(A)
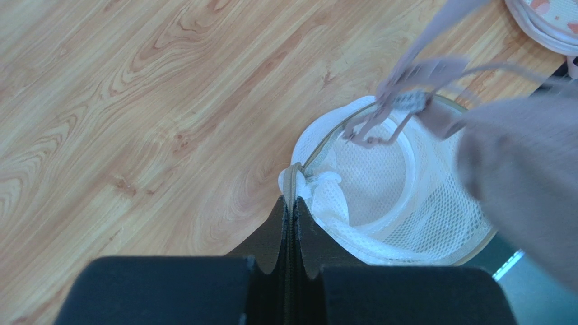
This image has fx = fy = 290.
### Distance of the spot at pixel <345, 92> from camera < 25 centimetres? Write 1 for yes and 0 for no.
0

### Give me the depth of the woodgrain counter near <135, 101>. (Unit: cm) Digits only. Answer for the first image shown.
35.1

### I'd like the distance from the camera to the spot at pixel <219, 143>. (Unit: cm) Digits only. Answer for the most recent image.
36.2

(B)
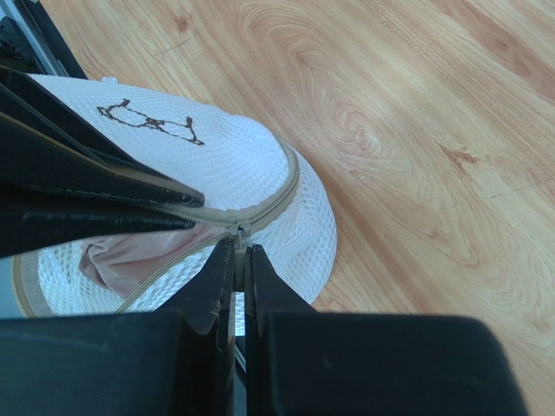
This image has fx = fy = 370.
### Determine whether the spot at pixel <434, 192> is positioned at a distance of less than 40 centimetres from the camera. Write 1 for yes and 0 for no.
1

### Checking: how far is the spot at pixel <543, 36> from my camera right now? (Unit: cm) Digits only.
24.0

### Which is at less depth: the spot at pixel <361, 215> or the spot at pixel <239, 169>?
spot at pixel <239, 169>

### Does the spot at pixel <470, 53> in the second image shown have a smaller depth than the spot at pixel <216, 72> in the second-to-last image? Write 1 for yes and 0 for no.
1

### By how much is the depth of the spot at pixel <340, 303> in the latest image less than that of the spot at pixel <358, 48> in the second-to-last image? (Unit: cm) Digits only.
8.9

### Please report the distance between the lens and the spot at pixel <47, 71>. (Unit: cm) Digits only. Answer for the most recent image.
39.4

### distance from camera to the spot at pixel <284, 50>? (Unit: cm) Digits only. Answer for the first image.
35.9

